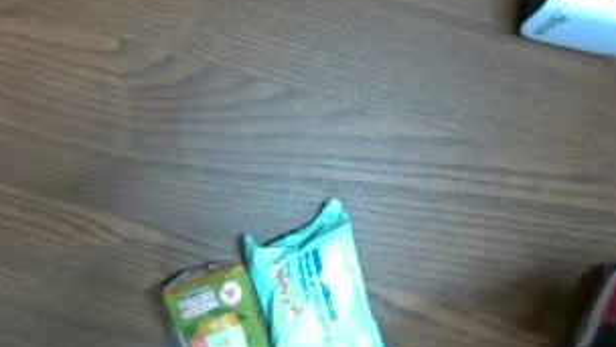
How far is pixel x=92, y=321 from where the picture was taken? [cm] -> It's about 44.0 cm away.
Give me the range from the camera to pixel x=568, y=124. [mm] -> 522 mm from the camera.
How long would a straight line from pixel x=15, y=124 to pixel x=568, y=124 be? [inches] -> The distance is about 16.1 in.
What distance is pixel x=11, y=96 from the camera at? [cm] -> Roughly 44.0 cm from the viewpoint.
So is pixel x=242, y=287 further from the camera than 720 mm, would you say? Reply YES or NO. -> NO
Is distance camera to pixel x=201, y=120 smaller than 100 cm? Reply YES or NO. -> YES
